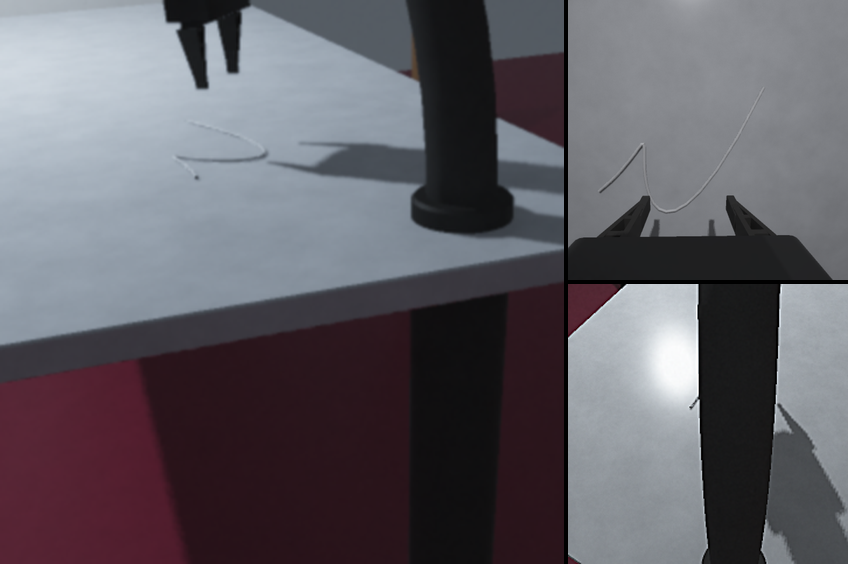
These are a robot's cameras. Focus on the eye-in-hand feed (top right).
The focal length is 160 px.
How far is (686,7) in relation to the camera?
0.179 m

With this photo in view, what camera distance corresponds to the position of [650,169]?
213 mm

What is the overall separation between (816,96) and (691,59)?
0.167 meters

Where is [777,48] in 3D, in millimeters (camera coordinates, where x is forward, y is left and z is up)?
(204, -82, 109)

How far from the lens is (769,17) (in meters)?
0.195

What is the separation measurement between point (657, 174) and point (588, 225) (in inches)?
4.92

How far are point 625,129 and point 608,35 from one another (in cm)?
10.6

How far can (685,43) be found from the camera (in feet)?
0.613

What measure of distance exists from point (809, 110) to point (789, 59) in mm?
70

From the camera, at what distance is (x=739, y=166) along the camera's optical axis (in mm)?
230

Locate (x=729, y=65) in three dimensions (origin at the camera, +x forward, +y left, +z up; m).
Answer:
(0.199, -0.025, 0.090)

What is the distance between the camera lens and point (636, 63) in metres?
0.183

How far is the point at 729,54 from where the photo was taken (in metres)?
0.197

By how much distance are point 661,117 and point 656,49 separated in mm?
77

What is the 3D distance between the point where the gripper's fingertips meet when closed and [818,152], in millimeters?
200

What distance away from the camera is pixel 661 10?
0.176 m

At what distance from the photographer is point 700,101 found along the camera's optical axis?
0.203 meters

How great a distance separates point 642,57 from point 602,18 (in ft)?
0.181

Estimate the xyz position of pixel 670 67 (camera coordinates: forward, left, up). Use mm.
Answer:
(190, 44, 86)
